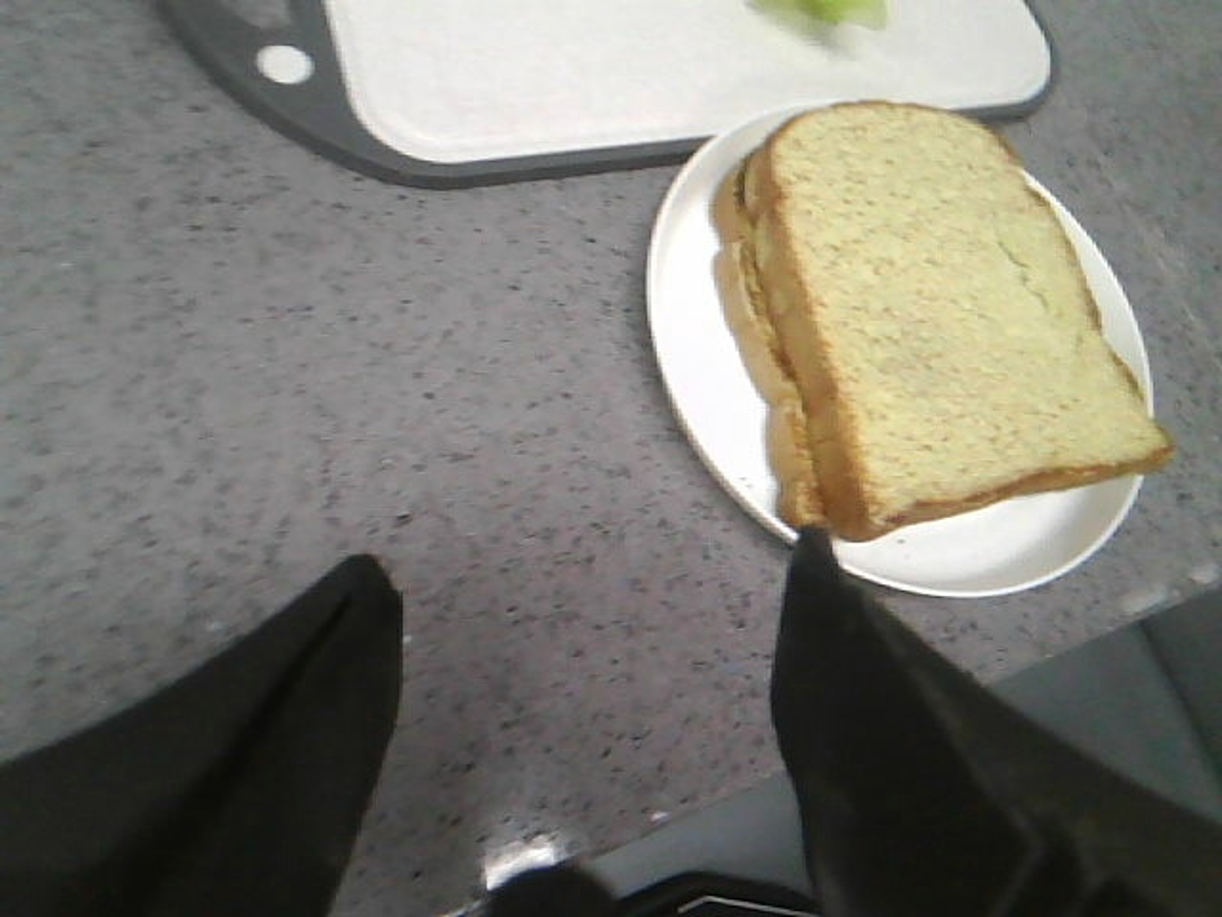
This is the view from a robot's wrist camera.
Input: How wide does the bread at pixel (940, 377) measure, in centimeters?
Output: About 11.9 centimeters, judging by the image.
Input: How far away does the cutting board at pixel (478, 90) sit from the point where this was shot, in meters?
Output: Roughly 0.320 meters.
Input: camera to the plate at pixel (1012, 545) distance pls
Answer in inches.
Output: Somewhere near 11.9 inches.
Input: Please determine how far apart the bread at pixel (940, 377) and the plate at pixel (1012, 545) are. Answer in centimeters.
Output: That's roughly 6.2 centimeters.
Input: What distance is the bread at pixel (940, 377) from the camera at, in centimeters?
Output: Roughly 28.9 centimeters from the viewpoint.
